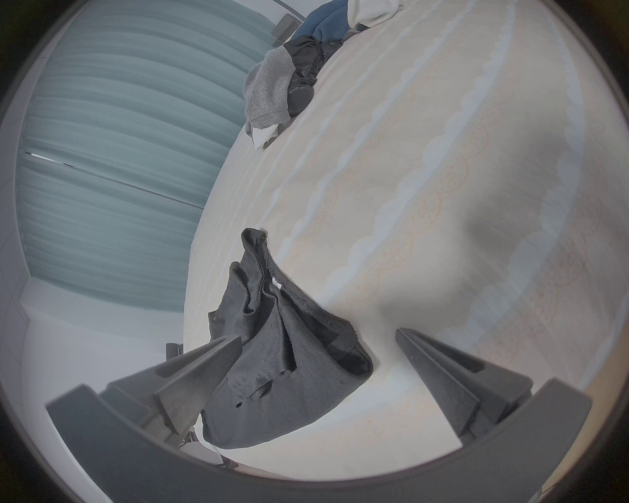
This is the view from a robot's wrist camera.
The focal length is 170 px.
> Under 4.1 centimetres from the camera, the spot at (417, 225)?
no
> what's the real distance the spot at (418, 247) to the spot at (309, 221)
I'd say 10.2 centimetres.
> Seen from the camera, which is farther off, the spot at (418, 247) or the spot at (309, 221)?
The more distant is the spot at (309, 221).
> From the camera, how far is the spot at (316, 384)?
About 10.0 centimetres.
